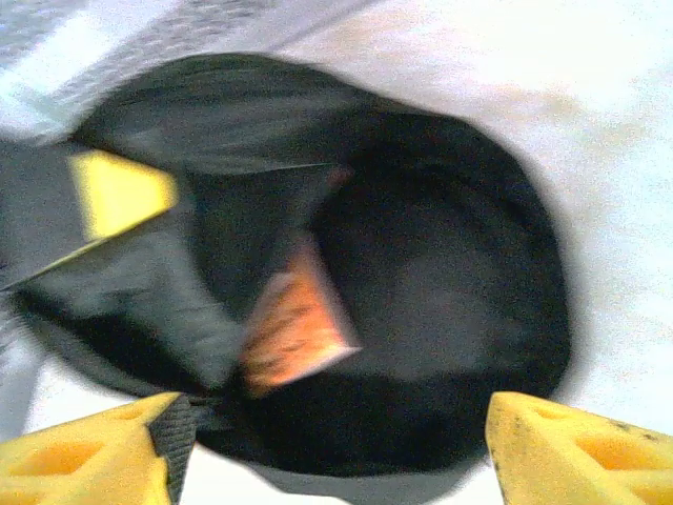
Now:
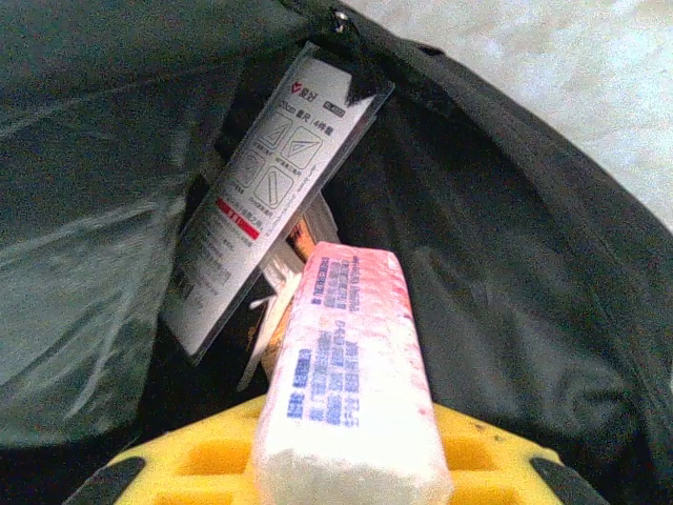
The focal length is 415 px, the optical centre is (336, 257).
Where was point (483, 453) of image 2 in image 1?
on the gripper
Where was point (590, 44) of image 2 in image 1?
[513, 129]
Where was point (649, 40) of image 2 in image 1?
[551, 129]
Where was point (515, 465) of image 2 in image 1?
on the gripper
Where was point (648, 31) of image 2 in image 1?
[550, 123]
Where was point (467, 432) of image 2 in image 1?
on the gripper
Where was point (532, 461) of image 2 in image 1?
on the gripper
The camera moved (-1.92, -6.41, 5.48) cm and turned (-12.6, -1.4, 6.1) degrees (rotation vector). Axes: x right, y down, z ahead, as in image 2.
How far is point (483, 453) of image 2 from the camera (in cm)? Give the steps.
Match in image 1: it moves with the camera, so can't triangulate
Estimated depth ≈ 6.8 cm
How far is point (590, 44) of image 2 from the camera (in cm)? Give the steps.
Match in image 1: (513, 129)
Lens distortion: small
Corrected for the turn = (513, 129) rotated by (12.6, 1.4, -6.1) degrees = (523, -4)
Disparity in x = 523 - 590 = -67 px
Pixels from centre = 523 - 336 = 187 px
Depth = (focal length * move right - pixels from centre * move ahead) / disparity = (415 * (-1.92) - 187 * 5.48) / (-67) = (-796.8 - 1024.76) / (-67) = -1821.56 / (-67) = 27.2 cm
